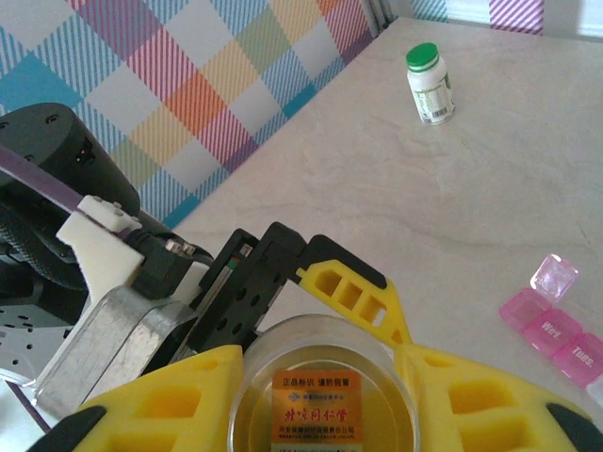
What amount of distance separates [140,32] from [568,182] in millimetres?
633

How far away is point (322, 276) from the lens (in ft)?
0.538

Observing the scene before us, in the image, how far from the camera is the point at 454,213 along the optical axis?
450 mm

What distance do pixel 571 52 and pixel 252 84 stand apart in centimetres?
51.3

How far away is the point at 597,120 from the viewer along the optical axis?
42.6cm

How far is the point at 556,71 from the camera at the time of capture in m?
0.489

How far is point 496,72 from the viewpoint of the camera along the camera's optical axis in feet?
1.763

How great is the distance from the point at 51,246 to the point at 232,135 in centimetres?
62.1

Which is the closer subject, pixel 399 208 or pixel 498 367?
pixel 498 367

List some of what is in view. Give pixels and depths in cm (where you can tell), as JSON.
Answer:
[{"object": "pink pill box", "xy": [556, 325], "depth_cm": 32.1}, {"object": "small amber bottle", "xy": [325, 403]}]

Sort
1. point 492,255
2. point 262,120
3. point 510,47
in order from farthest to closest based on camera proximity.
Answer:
point 262,120 → point 510,47 → point 492,255

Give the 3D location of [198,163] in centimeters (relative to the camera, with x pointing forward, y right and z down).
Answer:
(75.0, -20.0, -13.0)

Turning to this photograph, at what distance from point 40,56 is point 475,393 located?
2.236 feet

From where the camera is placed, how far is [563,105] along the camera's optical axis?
457 mm

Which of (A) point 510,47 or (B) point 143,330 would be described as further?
(A) point 510,47

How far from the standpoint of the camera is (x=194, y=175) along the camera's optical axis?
0.759 metres

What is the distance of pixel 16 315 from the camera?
0.730 feet

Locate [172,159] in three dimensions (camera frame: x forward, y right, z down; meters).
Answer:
(0.719, -0.242, -0.132)
